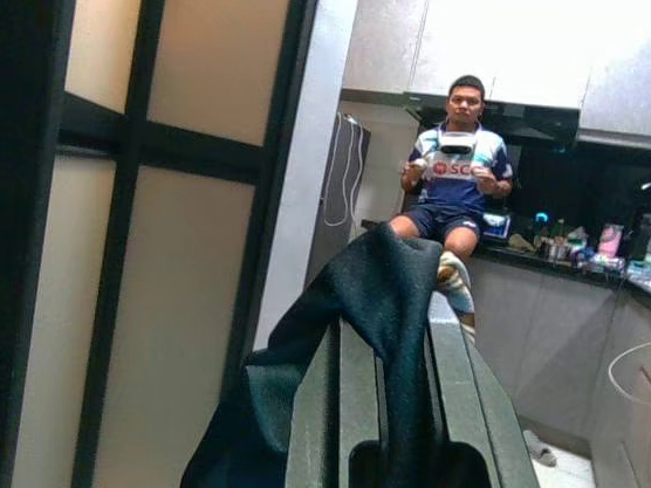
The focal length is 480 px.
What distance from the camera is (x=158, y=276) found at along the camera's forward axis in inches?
37.25

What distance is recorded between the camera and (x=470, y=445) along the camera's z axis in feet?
0.22

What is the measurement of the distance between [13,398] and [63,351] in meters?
0.46

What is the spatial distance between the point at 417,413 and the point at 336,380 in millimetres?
14

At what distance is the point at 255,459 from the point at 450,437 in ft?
0.16

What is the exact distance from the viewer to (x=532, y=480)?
6.5 cm

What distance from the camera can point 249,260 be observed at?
1093 mm

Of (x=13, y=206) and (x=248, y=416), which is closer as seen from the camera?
(x=248, y=416)

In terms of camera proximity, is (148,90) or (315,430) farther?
(148,90)

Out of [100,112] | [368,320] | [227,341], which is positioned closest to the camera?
[368,320]

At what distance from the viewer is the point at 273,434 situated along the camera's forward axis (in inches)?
3.68

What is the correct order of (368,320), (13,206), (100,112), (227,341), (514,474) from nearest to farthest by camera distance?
(514,474)
(368,320)
(13,206)
(100,112)
(227,341)

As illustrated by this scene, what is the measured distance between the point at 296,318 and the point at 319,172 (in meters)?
1.09

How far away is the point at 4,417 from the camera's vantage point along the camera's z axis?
16.72 inches

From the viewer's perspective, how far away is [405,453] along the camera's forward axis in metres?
0.07

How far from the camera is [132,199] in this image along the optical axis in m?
0.90

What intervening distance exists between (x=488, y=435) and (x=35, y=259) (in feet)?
1.49

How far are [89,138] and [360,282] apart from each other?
827 mm

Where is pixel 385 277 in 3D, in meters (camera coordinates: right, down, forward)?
(0.012, 0.007, 0.096)

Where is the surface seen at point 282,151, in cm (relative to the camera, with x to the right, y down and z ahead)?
(-9.3, -20.2, 102.7)

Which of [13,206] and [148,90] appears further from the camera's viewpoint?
[148,90]

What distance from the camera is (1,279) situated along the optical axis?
396 mm

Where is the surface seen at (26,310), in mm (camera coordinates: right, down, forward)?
(-267, 59, 424)
